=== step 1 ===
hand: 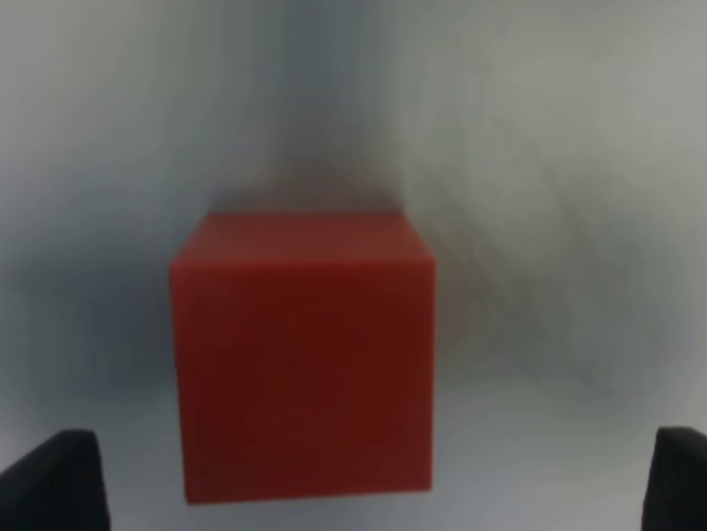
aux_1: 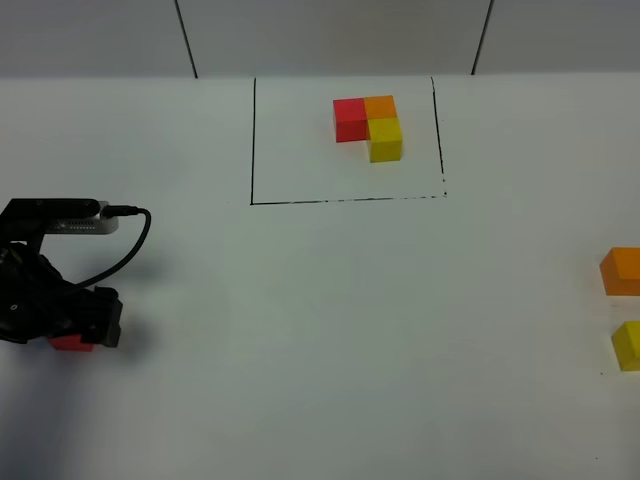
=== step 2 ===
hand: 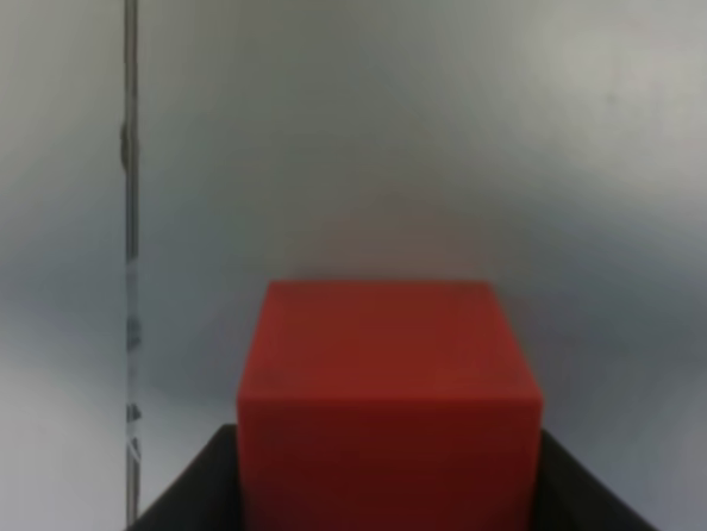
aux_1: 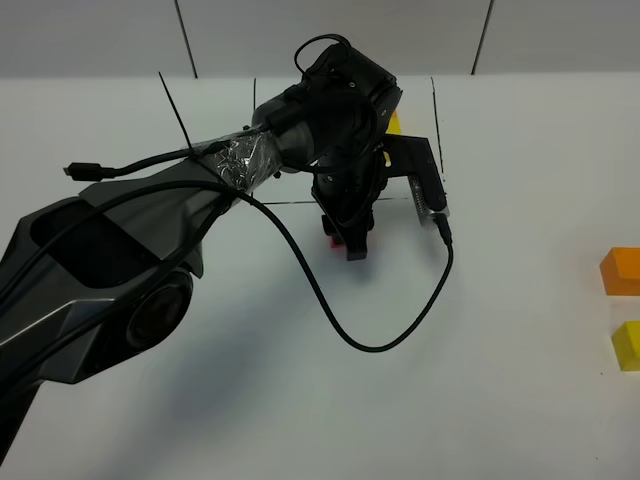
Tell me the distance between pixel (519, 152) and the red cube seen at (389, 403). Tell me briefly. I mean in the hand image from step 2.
It comes to 50 mm.
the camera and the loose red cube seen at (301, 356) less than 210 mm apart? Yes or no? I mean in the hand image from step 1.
yes
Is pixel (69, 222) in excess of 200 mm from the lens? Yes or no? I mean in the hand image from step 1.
no
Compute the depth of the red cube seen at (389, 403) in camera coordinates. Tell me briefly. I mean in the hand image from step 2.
90 mm, roughly.
